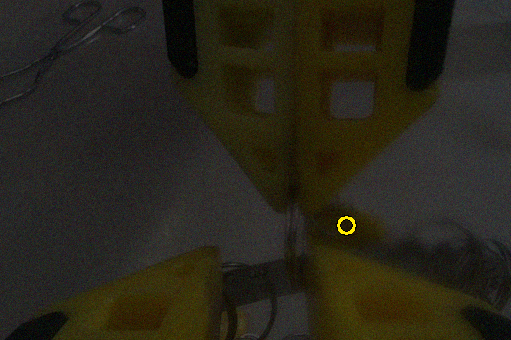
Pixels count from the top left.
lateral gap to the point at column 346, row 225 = 2 cm right
